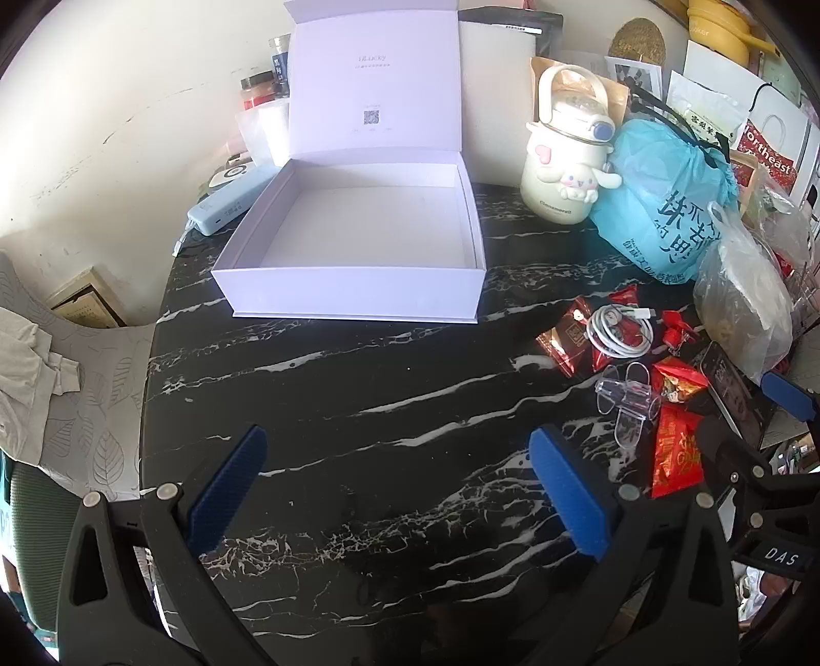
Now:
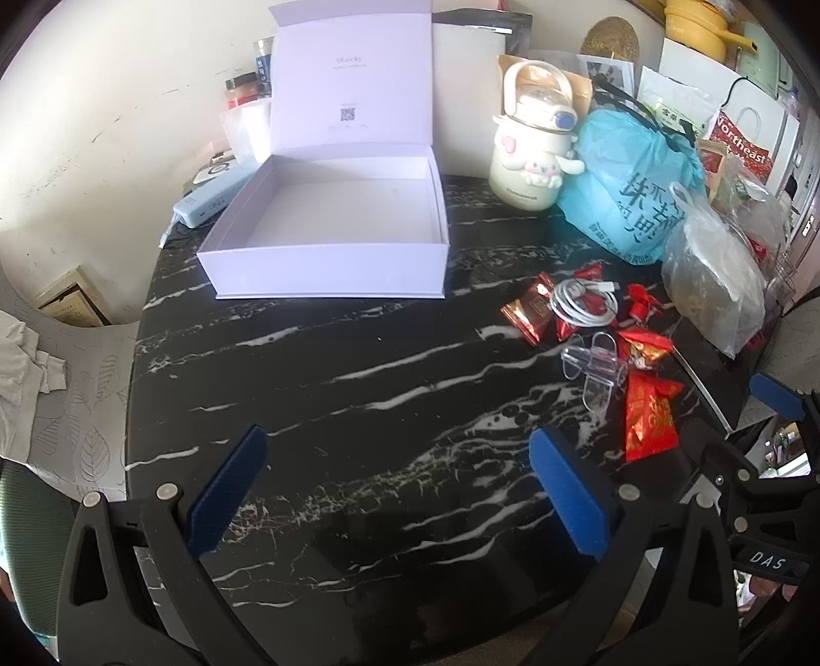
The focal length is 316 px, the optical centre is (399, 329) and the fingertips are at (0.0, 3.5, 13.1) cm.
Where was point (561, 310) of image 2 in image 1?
[598, 340]
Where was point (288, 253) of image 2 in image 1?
[310, 272]
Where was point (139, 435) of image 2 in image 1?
[152, 460]
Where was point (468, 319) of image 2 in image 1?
[502, 349]
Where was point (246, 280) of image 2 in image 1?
[264, 298]
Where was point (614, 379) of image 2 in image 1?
[646, 413]
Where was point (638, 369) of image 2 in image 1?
[670, 402]
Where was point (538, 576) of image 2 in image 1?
[558, 611]
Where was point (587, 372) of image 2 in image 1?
[620, 406]
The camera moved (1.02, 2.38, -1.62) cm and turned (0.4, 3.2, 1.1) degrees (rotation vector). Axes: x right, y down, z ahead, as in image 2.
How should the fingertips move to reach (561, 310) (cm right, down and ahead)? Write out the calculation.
In image 1: (598, 340)
Lens distortion: too large to triangulate
Estimated depth ≈ 24.1 cm
Right of the camera ≈ 13.7 cm
Down from the camera ≈ -1.6 cm
From the fingertips = (right, down, depth) - fingertips = (13.7, -1.6, 24.1) - (0.0, 3.5, 13.1) = (13.7, -5.1, 11.0) cm
If I closed now, would that point be between the fingertips? no
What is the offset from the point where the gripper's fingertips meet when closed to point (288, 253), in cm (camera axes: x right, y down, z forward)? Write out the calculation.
In image 1: (310, 272)
Lens distortion: too large to triangulate
Estimated depth ≈ 23.8 cm
Right of the camera ≈ -8.9 cm
Down from the camera ≈ -6.1 cm
From the fingertips = (right, down, depth) - fingertips = (-8.9, -6.1, 23.8) - (0.0, 3.5, 13.1) = (-8.9, -9.6, 10.7) cm
If I closed now, would that point be between the fingertips? no
